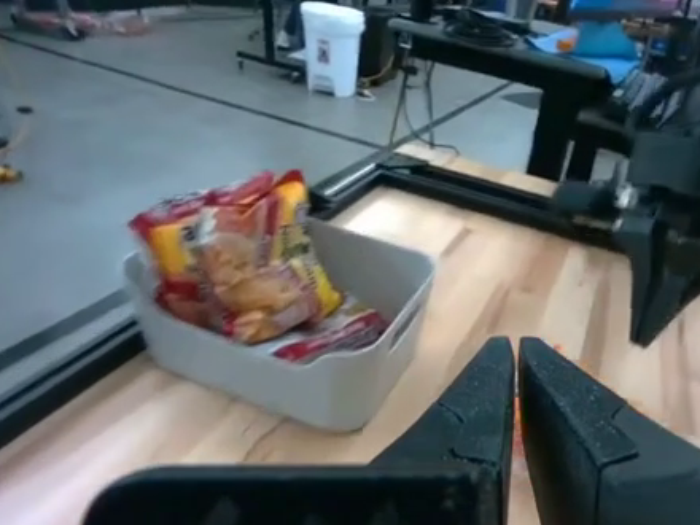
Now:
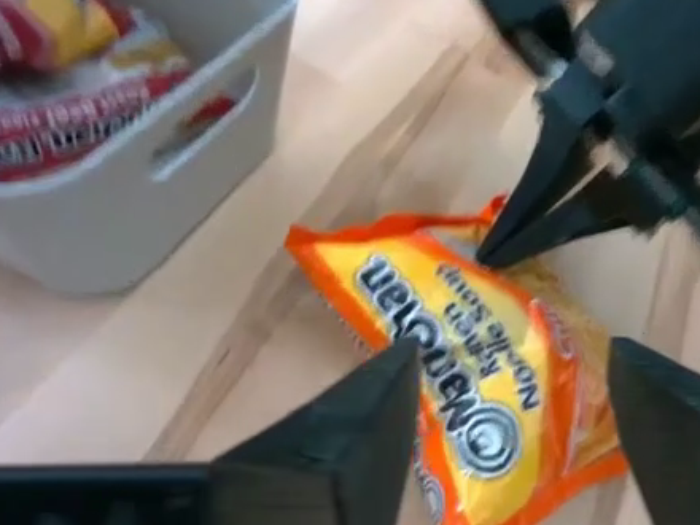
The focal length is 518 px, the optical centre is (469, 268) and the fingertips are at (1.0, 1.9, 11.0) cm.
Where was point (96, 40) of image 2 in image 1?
[333, 307]
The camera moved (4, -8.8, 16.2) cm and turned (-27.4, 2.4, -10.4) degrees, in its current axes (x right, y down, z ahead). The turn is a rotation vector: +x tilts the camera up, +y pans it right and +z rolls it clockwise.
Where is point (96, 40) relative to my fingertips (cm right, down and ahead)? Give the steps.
In image 1: (333, 307)
Lens distortion: small
Without the rotation = (333, 307) rotated by (27.4, -2.4, 10.4) degrees = (314, 16)
Shift in x = 314 - 96 = 218 px
Pixels from centre = 314 - 469 = -155 px
Depth = (focal length × move right - pixels from centre × move ahead) / shift = (518 × 4 - (-155) × 16.2) / 218 = (2072 - (-2511)) / 218 = 4583 / 218 = 21.0 cm
Right of the camera ≈ -15.4 cm
Down from the camera ≈ -9.4 cm
From the fingertips = (right, down, depth) - fingertips = (-15.4, -9.4, 21.0) - (1.0, 1.9, 11.0) = (-16.4, -11.3, 10.0) cm
If I closed now, would that point be between the fingertips? no
